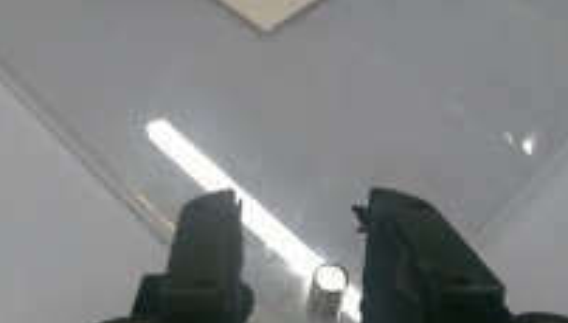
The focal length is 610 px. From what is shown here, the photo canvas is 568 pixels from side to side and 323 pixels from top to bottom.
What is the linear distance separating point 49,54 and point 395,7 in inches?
4.57

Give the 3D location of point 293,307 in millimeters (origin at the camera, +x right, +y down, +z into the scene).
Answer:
(2, 35, 145)

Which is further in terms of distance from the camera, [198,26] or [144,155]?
[198,26]

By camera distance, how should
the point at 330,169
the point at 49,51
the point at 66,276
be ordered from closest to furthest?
the point at 66,276, the point at 330,169, the point at 49,51

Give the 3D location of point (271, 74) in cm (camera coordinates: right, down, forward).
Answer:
(-0.4, -2.7, 19.3)

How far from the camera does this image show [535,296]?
0.500 feet

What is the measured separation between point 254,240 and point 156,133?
0.150 ft

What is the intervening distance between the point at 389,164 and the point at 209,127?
0.173ft

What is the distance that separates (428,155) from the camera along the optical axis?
0.18 meters

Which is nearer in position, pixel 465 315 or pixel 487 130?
pixel 465 315

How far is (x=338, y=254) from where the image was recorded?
15.6 cm

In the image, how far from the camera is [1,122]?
0.18m

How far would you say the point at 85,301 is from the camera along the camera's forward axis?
14.5 centimetres

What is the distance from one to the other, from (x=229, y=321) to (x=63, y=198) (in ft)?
0.35

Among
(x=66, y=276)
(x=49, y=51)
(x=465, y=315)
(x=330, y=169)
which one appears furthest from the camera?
(x=49, y=51)

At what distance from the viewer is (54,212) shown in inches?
6.29

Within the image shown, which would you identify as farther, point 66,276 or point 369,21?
point 369,21

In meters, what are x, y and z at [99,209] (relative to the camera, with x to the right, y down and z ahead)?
(-0.050, 0.013, 0.161)

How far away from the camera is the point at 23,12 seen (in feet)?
0.68

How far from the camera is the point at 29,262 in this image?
0.15 m

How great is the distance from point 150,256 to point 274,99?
0.06 metres

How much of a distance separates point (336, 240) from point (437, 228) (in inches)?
2.82

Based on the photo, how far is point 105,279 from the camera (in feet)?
0.49
